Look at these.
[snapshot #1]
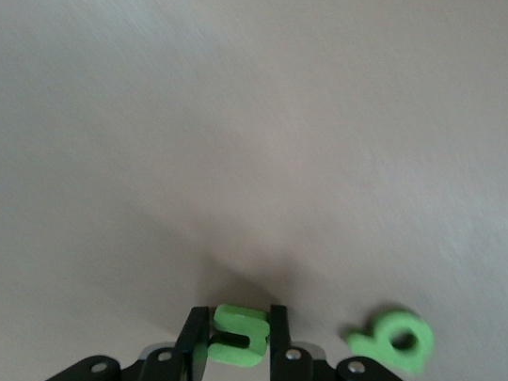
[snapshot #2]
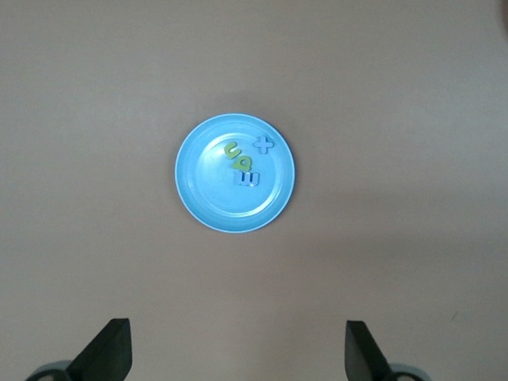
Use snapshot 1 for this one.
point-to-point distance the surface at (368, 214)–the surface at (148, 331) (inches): 4
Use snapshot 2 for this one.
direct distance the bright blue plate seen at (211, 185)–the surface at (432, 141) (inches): 15
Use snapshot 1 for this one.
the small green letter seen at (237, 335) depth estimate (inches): 6
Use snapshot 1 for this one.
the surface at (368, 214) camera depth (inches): 6
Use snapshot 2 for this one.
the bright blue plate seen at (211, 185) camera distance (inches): 25
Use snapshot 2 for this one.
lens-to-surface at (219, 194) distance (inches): 25
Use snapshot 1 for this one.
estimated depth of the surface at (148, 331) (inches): 6
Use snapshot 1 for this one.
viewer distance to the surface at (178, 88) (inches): 6
